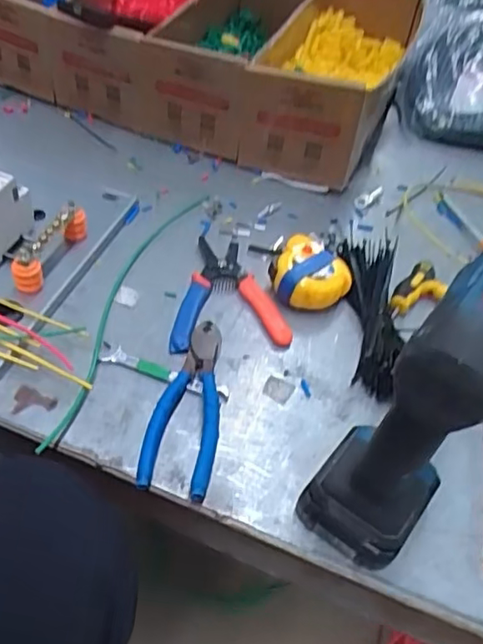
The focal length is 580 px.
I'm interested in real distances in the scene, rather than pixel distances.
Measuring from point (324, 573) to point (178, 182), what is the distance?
46.2cm

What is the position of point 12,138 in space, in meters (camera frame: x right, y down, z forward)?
(-0.297, -0.236, 0.748)

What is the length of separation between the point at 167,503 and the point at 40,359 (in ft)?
0.523

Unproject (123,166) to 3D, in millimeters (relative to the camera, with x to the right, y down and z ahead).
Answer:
(-139, -179, 683)

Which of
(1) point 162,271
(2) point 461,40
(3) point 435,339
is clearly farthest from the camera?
(2) point 461,40

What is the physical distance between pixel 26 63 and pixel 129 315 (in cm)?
39.9

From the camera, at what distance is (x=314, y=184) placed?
719 millimetres

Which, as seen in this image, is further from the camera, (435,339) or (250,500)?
(250,500)

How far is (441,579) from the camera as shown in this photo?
404 millimetres

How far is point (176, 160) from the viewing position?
723 millimetres

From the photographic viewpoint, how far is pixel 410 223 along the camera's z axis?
0.668 meters

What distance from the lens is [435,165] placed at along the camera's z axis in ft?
2.603

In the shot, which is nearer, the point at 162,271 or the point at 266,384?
the point at 266,384

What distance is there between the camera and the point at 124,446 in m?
0.431

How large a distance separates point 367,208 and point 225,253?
20.5 cm

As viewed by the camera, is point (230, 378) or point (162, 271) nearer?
point (230, 378)

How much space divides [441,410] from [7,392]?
0.336 m

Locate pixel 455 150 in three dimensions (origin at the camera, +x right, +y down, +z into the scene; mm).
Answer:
(282, -225, 834)

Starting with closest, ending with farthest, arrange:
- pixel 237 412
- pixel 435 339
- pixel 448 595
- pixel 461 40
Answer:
pixel 435 339 < pixel 448 595 < pixel 237 412 < pixel 461 40

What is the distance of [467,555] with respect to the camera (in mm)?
422

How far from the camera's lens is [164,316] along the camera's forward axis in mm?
537

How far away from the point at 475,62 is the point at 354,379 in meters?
0.593

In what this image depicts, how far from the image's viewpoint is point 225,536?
0.420 m
